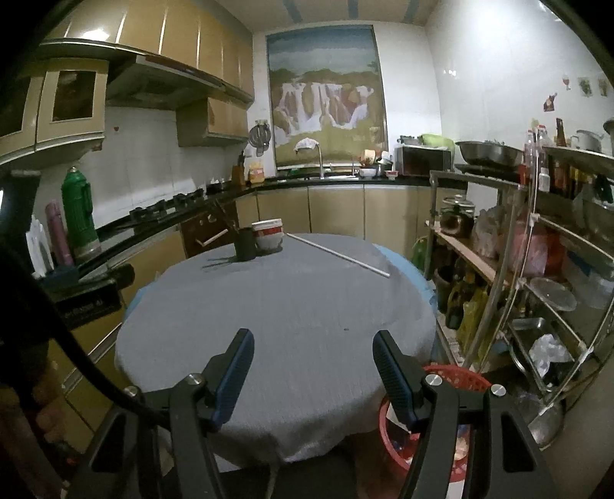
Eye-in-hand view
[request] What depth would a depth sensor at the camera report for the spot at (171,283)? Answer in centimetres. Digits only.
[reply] 67.8
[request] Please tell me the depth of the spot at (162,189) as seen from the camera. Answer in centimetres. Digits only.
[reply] 143.1
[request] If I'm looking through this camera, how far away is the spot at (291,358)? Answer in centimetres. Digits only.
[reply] 38.6
